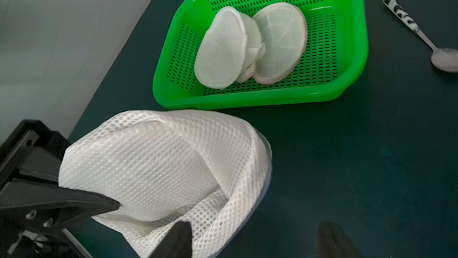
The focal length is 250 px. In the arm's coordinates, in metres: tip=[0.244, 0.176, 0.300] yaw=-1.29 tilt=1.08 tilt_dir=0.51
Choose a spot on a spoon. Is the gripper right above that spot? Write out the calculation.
Spoon: pixel (448, 60)
Where the gripper would land: (341, 256)
Error right in the image ≈ 0.195 m
Error up in the image ≈ 0.230 m
Image right, in the arm's axes = (cos(yaw), sin(yaw)) = (cos(-1.29), sin(-1.29)) = (0.277, -0.961)
Image up, in the arm's axes = (-sin(yaw), cos(yaw)) = (0.961, 0.277)
Move = error right * image right + error up * image up = 0.195 * (0.277, -0.961) + 0.230 * (0.961, 0.277) = (0.275, -0.124) m
New position = tip + move = (0.244, 0.176) + (0.275, -0.124) = (0.519, 0.052) m
Distance to move = sqrt(0.275^2 + (-0.124)^2) = 0.302 m
Lined up (within 0.02 m)? 0.302 >= 0.02, so no
